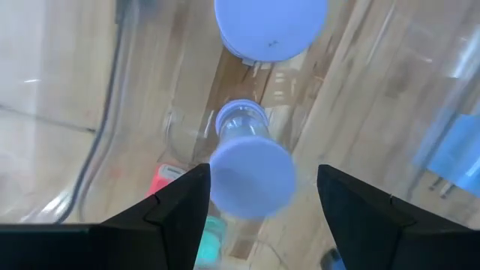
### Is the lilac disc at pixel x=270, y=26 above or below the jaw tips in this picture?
Above

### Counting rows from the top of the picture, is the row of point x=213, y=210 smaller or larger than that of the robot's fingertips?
Larger

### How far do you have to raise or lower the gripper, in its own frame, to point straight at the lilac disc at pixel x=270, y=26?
Up by 6.4 cm

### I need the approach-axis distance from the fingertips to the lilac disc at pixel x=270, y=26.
0.8 cm

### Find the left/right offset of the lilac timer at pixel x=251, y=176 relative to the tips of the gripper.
Left by 0.5 cm

